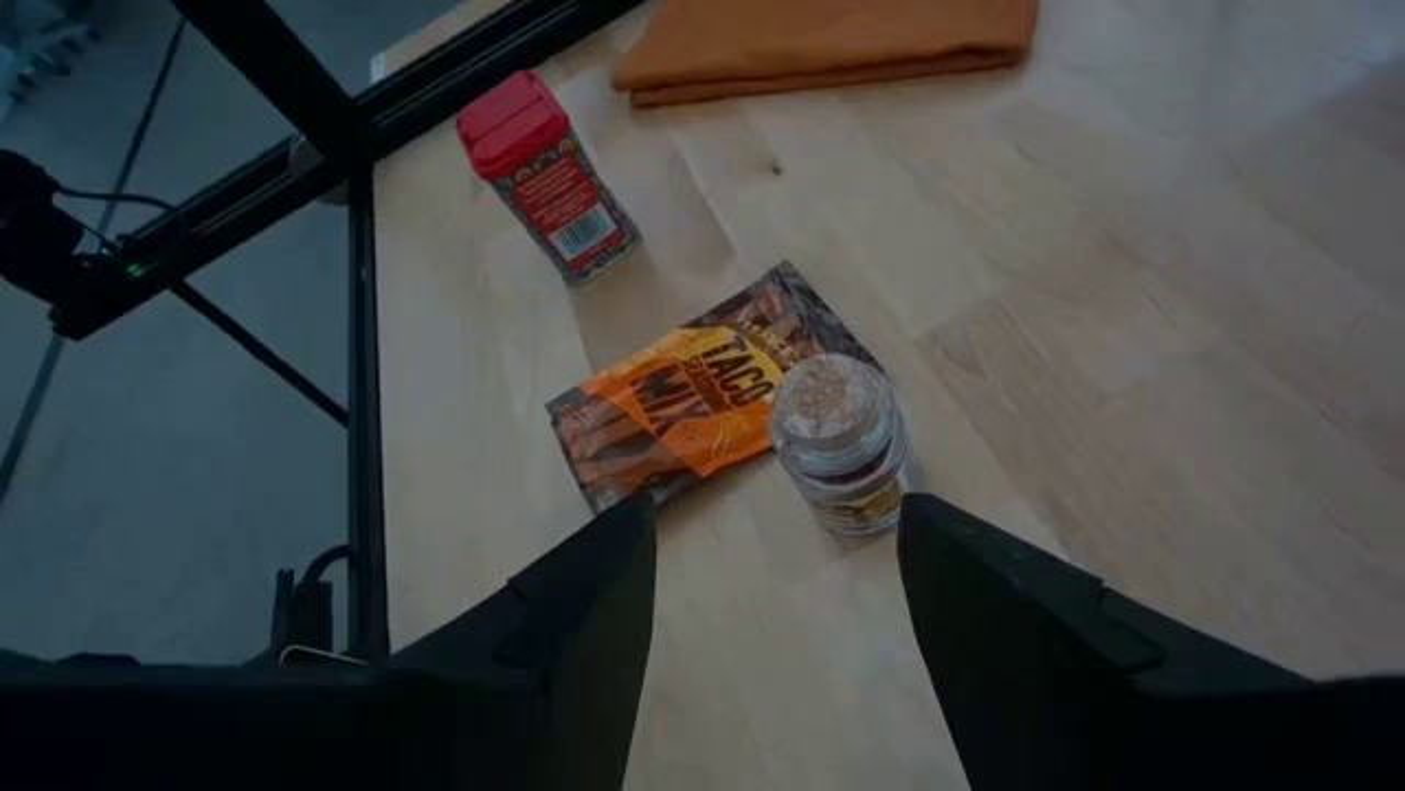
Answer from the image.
> If the robot picked up the red tin at pixel (545,179), which way would it have to carry it in the image to reach the cork-topped jar, down or up?
down
> If the gripper fingers can only open to 0.8 inches, is the red tin at pixel (545,179) too wide to fit between them? Write 1 for yes and 0 for no.
1
> Against the cork-topped jar, is the red tin at pixel (545,179) farther from or nearer to the camera? Reply farther or closer.
farther
> In the frame, is the cork-topped jar to the right or to the left of the red tin at pixel (545,179)?
right
